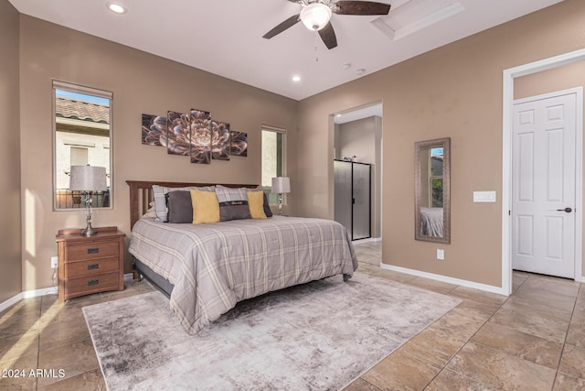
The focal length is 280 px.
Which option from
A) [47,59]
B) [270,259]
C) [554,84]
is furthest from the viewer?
[554,84]

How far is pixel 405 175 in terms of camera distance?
3.95m

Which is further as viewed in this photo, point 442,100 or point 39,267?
point 442,100

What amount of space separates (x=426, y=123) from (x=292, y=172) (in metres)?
2.60

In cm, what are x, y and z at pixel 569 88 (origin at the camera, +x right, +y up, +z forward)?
(353, 136, 361)

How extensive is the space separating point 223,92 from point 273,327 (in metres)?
3.67

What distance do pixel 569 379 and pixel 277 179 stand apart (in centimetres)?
390

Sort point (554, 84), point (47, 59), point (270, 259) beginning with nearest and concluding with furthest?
point (270, 259), point (47, 59), point (554, 84)

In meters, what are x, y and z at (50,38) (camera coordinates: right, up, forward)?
(-2.64, 1.71, 3.10)

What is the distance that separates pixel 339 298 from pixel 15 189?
343cm

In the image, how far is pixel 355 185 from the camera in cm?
654

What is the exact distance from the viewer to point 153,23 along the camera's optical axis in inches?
122

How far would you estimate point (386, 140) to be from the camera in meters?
4.18

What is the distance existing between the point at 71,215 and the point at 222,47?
269 cm

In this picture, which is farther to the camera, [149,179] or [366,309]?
[149,179]

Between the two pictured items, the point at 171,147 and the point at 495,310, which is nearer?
the point at 495,310

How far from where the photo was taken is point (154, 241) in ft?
9.21

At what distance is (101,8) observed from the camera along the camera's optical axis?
287 centimetres

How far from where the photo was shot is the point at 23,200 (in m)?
2.94

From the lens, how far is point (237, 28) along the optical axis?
3.20m

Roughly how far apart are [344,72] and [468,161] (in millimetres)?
2209

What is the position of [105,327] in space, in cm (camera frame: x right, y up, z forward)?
(-148, -104, 224)

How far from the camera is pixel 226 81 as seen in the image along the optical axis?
181 inches
